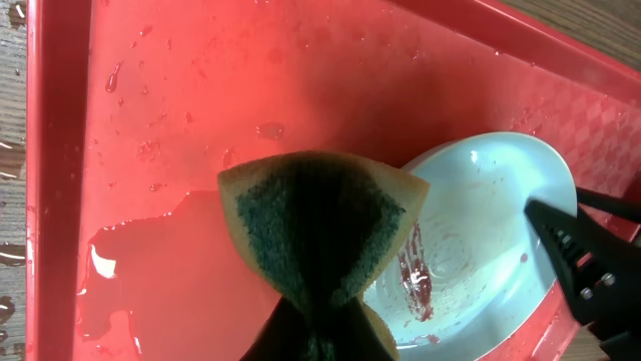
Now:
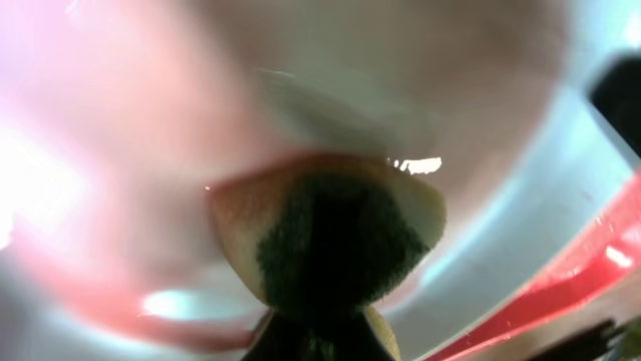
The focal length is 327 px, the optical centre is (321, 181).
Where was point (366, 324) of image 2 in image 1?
on the gripper
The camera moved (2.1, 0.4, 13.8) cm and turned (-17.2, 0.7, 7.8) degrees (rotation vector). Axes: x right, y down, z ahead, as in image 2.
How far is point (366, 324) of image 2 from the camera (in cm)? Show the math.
In image 1: it moves with the camera, so can't triangulate
Depth ~ 6.7 cm
